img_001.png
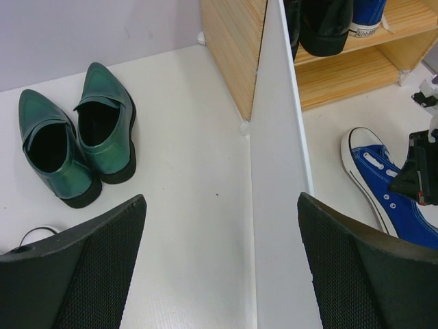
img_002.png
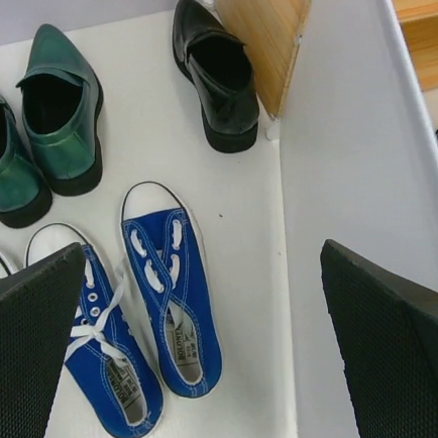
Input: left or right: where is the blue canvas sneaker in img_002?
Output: left
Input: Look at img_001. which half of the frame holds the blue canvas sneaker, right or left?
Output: right
